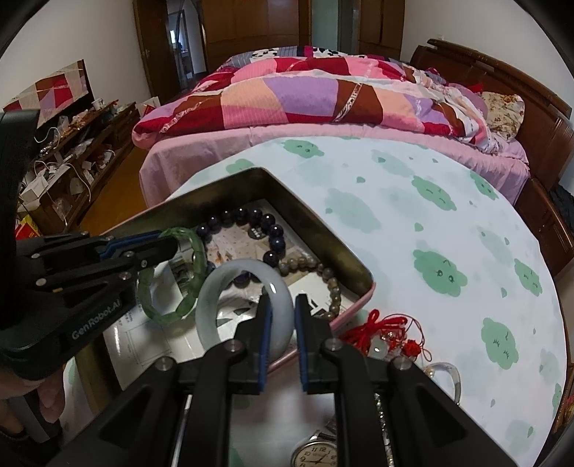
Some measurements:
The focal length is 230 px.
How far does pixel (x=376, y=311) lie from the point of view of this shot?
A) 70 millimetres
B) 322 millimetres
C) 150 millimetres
C)
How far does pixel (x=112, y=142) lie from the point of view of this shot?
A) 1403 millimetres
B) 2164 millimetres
A)
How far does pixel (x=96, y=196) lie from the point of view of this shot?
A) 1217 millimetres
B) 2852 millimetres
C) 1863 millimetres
A)
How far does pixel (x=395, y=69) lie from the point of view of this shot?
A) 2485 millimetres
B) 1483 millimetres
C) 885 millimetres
C)
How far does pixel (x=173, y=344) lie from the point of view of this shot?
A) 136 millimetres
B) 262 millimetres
A)
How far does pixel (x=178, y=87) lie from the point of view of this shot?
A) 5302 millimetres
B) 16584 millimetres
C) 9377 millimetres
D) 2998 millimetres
D)
